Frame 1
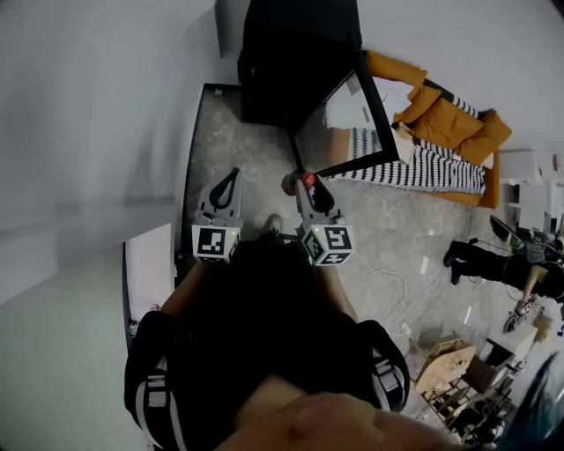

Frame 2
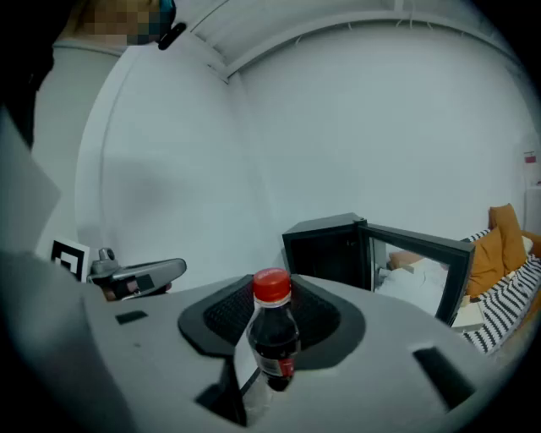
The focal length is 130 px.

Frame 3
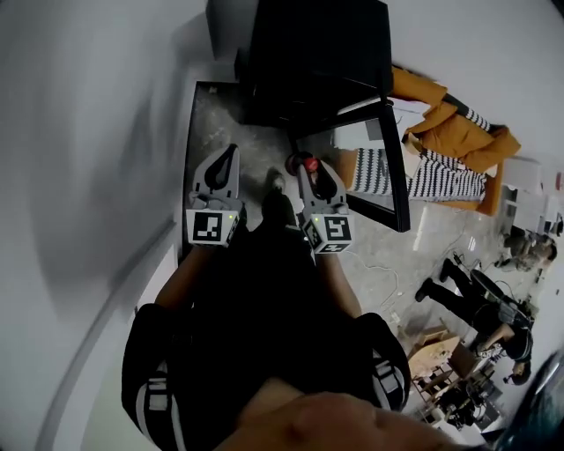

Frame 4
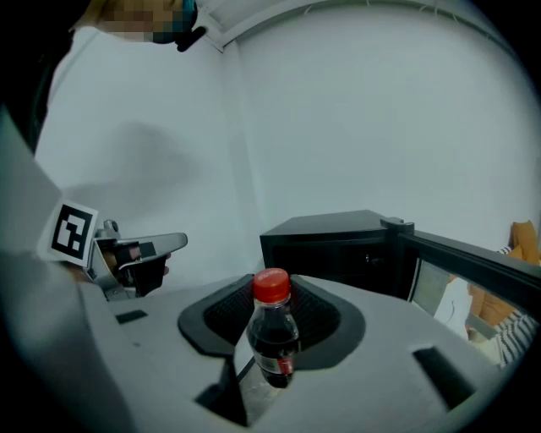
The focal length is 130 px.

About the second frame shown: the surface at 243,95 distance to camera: 92.6 centimeters
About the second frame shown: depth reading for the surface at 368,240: 39.7 centimeters
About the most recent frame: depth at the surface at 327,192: 56.2 centimeters
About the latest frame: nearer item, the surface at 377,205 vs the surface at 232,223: the surface at 377,205
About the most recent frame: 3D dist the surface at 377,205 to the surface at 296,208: 38.3 centimeters
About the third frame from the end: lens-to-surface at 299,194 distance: 87.2 centimeters
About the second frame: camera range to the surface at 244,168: 98.9 centimeters
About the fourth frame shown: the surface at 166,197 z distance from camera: 40.3 centimeters
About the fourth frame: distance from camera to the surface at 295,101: 54.4 centimeters
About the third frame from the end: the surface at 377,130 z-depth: 59.2 centimeters
